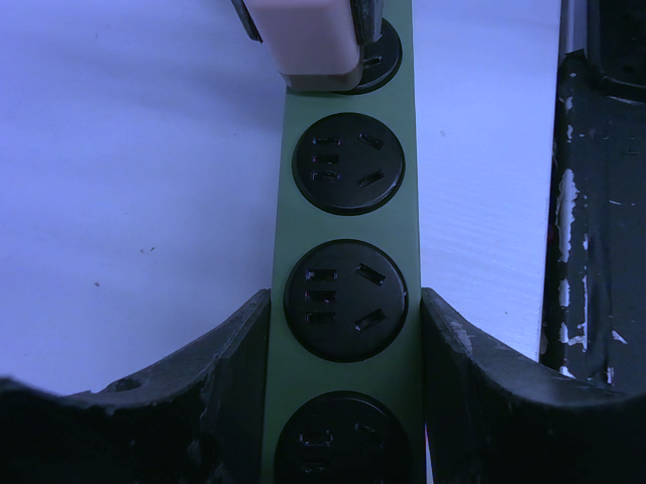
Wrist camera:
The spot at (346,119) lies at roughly 146 millimeters from the camera.
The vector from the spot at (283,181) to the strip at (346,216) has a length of 24 millimeters.
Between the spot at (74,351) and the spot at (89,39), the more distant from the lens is the spot at (89,39).
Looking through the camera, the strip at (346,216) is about 139 millimeters away.
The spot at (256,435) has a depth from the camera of 111 millimeters.
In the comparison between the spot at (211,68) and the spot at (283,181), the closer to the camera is the spot at (283,181).
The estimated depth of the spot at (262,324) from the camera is 120 millimeters.
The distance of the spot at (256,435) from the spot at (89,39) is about 222 millimeters.
